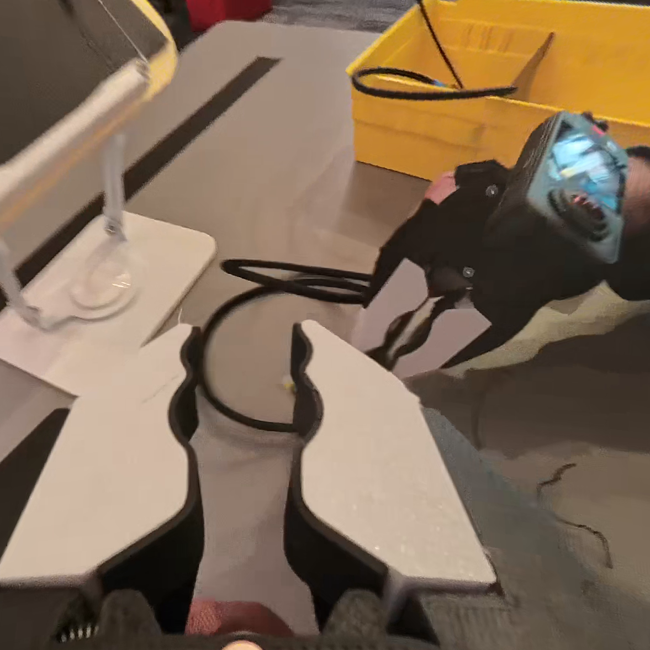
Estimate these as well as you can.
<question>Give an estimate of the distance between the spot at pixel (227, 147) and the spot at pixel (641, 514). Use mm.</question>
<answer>567 mm</answer>
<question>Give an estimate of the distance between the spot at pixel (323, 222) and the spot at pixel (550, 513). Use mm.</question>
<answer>337 mm</answer>
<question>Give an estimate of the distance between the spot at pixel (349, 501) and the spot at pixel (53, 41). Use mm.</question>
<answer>396 mm</answer>
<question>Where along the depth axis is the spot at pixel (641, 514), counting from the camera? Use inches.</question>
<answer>12.6 in</answer>
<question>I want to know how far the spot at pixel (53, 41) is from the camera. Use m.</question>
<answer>0.315 m</answer>
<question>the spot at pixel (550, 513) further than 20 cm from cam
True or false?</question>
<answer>true</answer>
